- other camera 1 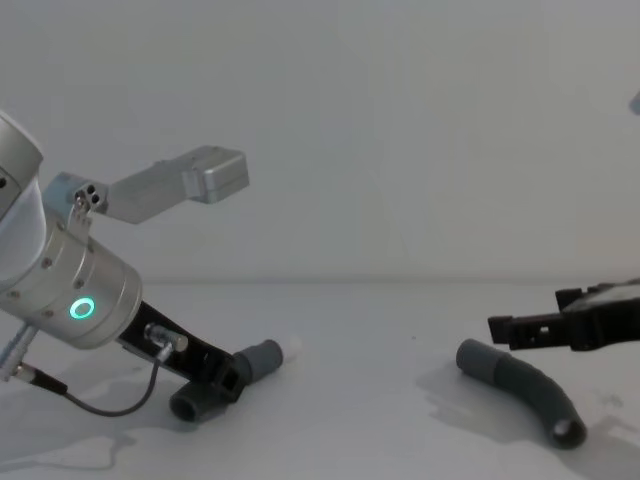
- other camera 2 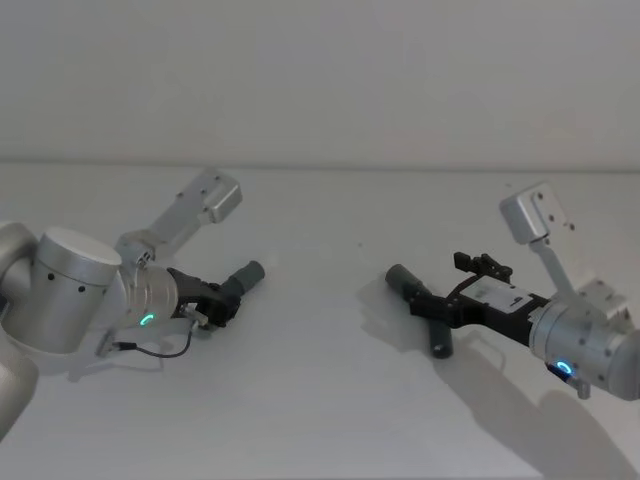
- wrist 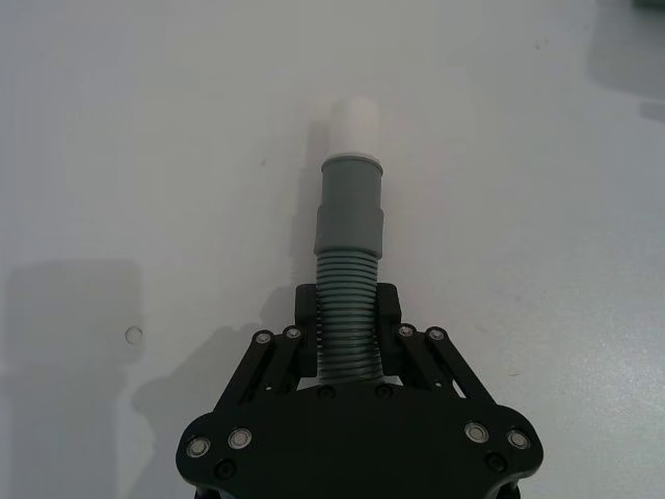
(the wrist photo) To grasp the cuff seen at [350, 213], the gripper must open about 2.3 centimetres.
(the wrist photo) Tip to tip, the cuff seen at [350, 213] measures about 3.4 centimetres.
